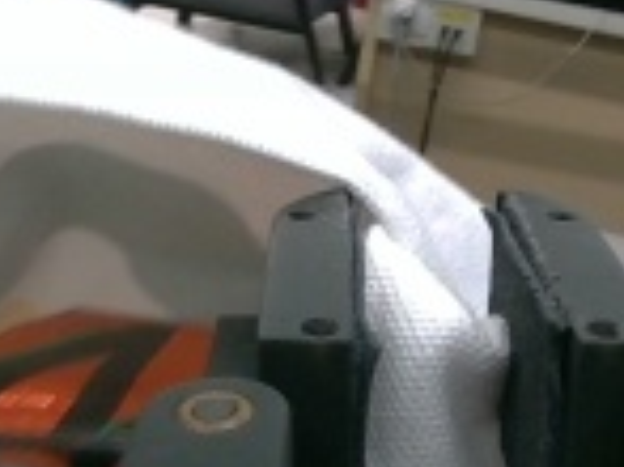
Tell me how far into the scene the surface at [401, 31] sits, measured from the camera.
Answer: 1.58 metres.
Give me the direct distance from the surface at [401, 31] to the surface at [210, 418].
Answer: 1.56 metres.
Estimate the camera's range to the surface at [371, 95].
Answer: 1.65 metres.
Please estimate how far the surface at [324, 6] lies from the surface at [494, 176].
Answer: 1.92 metres.
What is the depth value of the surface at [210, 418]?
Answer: 0.07 metres.
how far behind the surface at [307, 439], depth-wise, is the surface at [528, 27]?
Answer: 1.43 metres.
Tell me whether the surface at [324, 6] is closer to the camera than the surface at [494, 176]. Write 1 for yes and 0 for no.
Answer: 0
